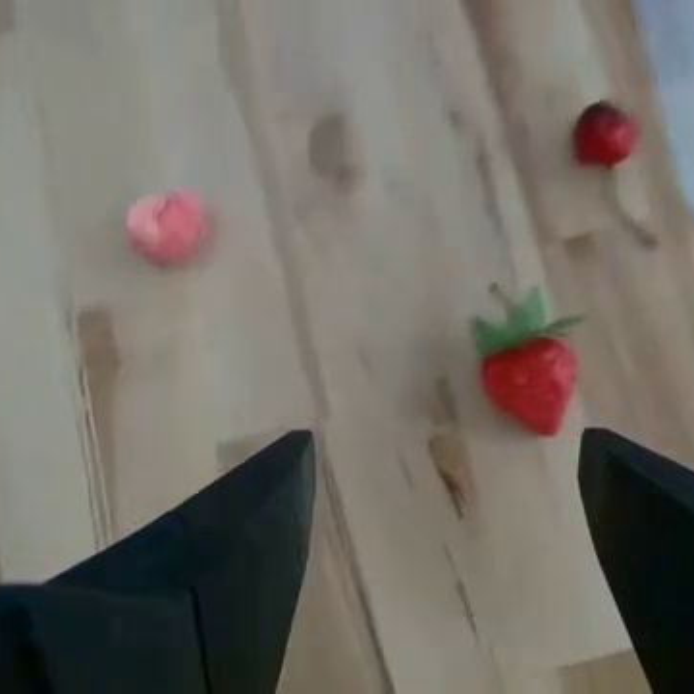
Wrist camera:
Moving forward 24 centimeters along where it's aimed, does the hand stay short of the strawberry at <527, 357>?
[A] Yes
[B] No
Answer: [B]
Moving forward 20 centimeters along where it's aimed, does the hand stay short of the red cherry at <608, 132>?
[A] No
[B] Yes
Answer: [A]
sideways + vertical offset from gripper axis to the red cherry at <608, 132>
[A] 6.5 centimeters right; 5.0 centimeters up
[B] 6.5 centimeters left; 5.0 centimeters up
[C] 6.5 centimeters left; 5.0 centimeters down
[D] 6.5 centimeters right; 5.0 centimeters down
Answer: [A]
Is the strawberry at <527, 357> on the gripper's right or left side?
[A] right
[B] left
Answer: [A]
